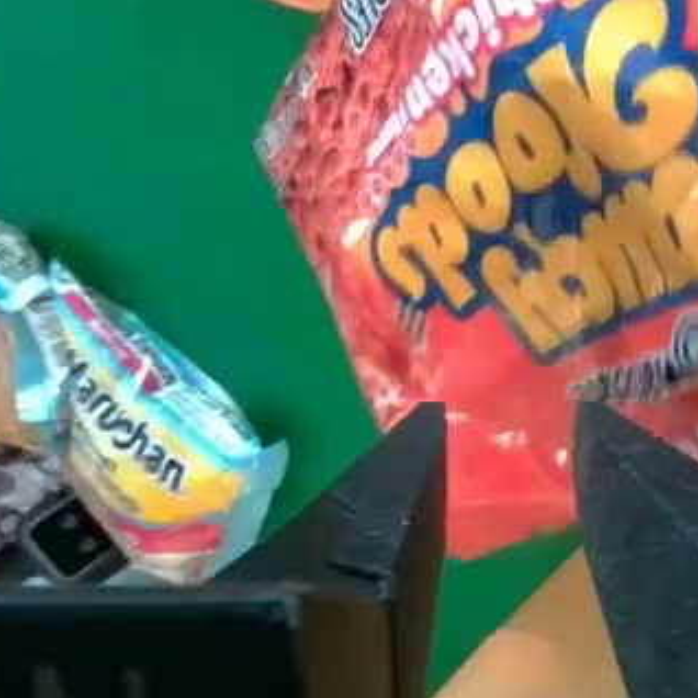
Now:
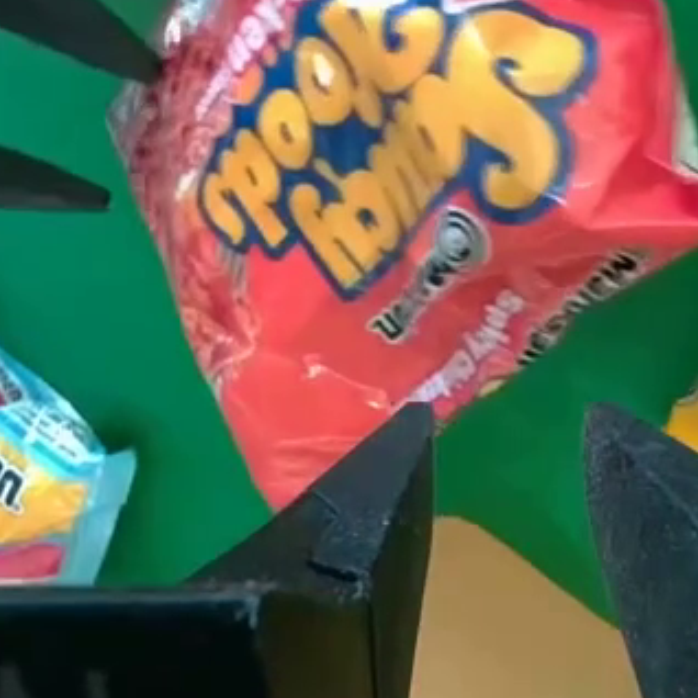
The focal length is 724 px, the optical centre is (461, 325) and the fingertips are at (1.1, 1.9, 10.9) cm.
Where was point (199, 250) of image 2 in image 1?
[373, 302]
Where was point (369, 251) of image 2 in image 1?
[574, 318]
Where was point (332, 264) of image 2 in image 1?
[528, 328]
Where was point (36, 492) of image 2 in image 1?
[197, 480]
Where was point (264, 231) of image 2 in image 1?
[449, 290]
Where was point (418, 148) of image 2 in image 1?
[657, 235]
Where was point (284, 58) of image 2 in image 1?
[476, 108]
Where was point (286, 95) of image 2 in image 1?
[478, 149]
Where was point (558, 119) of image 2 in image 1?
out of view
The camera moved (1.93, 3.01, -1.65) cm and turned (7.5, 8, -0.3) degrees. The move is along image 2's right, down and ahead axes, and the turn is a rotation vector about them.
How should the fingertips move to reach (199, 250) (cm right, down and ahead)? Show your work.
In image 1: (373, 302)
Lens distortion: small
Without the rotation = (373, 302) rotated by (-7.5, -8, 0.3) degrees = (267, 397)
Parallax in y = 397 - 250 = 147 px
Pixels from centre = 397 - 325 = 72 px
Depth = (focal length * move down - pixels from centre * move ahead) / parallax = (724 * 3.01 - 72 * (-1.65)) / 147 = (2179.24 - (-118.8)) / 147 = 2298.04 / 147 = 15.6 cm
Right of the camera = (x - centre x) * depth / focal length = (199 - 461) * 15.6 / 724 = -5.6 cm
Down from the camera = (y - centre y) * depth / focal length = (250 - 325) * 15.6 / 724 = -1.6 cm
Offset = (right, down, depth) - fingertips = (-5.6, -1.6, 15.6) - (1.1, 1.9, 10.9) = (-6.7, -3.5, 4.7) cm
If I closed now, would that point be between the fingertips? no
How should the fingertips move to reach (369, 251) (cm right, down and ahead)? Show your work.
In image 1: (574, 318)
Lens distortion: small
Without the rotation = (574, 318) rotated by (-7.5, -8, 0.3) degrees = (472, 413)
Parallax in y = 413 - 251 = 162 px
Pixels from centre = 413 - 325 = 88 px
Depth = (focal length * move down - pixels from centre * move ahead) / parallax = (724 * 3.01 - 88 * (-1.65)) / 162 = (2179.24 - (-145.2)) / 162 = 2324.44 / 162 = 14.3 cm
Right of the camera = (x - centre x) * depth / focal length = (369 - 461) * 14.3 / 724 = -1.8 cm
Down from the camera = (y - centre y) * depth / focal length = (251 - 325) * 14.3 / 724 = -1.5 cm
Offset = (right, down, depth) - fingertips = (-1.8, -1.5, 14.3) - (1.1, 1.9, 10.9) = (-2.9, -3.4, 3.4) cm
If I closed now, would that point be between the fingertips? no
